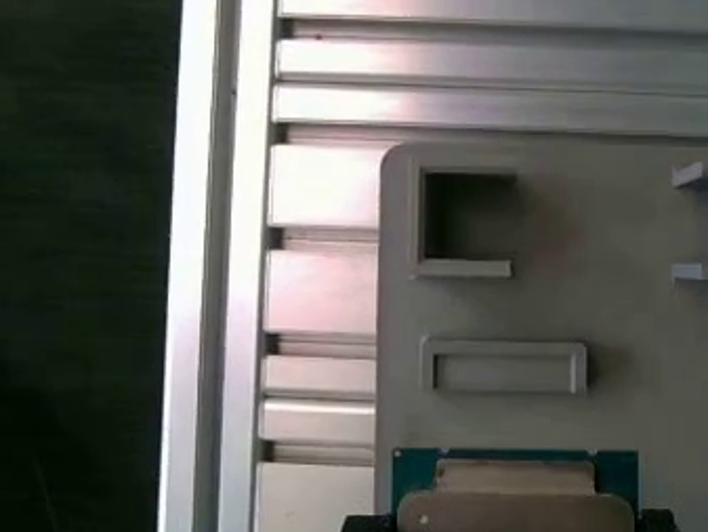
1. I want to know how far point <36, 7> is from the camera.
1.24 metres.
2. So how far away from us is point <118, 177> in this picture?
1.22 metres.
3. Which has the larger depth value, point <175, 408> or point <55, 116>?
Point <55, 116>.
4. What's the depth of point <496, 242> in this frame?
0.30 metres.
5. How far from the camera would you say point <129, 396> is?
1.22 metres.
